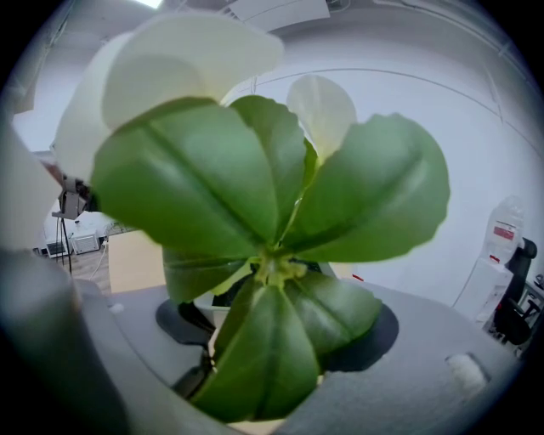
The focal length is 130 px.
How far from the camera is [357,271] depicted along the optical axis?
2.522ft

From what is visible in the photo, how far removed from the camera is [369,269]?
73.1cm

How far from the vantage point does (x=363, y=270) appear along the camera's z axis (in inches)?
29.56

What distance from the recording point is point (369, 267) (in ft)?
2.40

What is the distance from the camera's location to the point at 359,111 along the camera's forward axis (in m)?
0.62
